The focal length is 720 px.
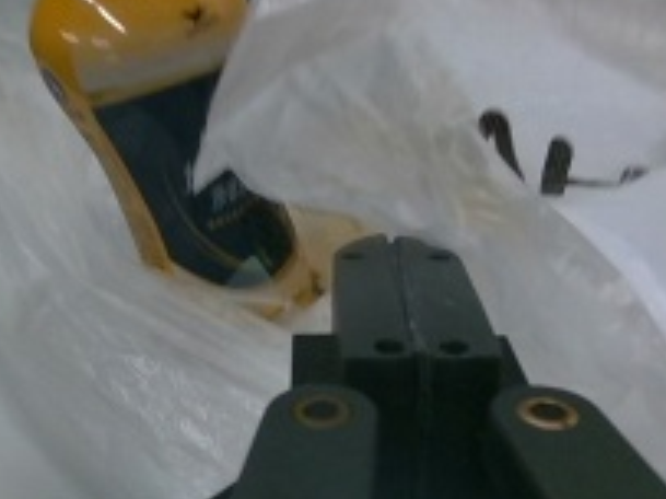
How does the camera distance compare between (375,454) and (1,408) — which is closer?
(375,454)

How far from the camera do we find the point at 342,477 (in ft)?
0.200

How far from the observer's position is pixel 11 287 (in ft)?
0.926

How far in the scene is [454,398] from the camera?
7.8cm

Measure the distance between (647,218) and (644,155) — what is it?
0.039 metres

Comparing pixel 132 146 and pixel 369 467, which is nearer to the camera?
pixel 369 467

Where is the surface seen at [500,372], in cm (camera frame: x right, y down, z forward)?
(1.9, 1.4, 8.1)

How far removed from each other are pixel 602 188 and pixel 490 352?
8.85 inches

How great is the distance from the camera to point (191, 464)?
0.717 ft

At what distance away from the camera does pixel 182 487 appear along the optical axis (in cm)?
21.4

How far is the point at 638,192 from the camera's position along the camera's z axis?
278 millimetres

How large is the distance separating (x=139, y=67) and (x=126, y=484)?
128mm

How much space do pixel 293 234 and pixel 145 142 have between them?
0.066 metres

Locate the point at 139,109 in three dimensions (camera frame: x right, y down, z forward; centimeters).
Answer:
(-5.0, -3.6, 18.4)

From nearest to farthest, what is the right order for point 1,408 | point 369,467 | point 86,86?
point 369,467
point 86,86
point 1,408

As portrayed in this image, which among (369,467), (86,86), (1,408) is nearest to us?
(369,467)

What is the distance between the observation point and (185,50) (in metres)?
0.177

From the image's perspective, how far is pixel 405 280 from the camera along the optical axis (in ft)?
0.316

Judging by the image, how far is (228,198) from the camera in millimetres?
212

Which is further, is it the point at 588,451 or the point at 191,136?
the point at 191,136

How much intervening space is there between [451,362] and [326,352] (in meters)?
0.017

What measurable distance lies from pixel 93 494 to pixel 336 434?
0.183 m

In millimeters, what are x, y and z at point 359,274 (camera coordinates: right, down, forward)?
(4, 3, 99)
